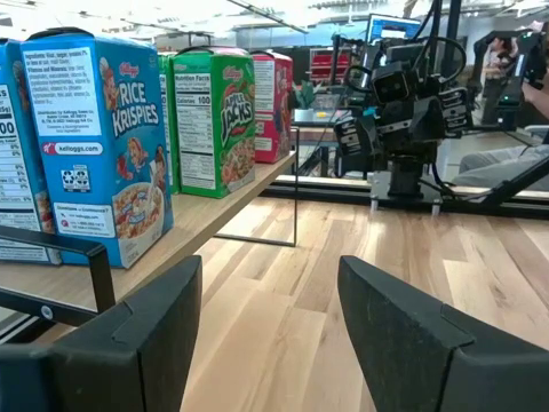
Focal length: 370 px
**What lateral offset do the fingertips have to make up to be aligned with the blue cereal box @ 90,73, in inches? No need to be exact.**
To line the gripper up with the blue cereal box @ 90,73, it needs to move 3 in left.

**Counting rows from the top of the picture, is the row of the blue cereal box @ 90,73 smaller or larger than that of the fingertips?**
The row number is smaller for the blue cereal box @ 90,73.

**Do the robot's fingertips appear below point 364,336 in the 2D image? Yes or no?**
No.

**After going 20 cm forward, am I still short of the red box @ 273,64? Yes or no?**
yes

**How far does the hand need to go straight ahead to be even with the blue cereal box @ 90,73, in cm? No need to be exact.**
The remaining forward travel before the fingers are even with the blue cereal box @ 90,73 is 9 cm.

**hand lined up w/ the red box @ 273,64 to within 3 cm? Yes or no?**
no

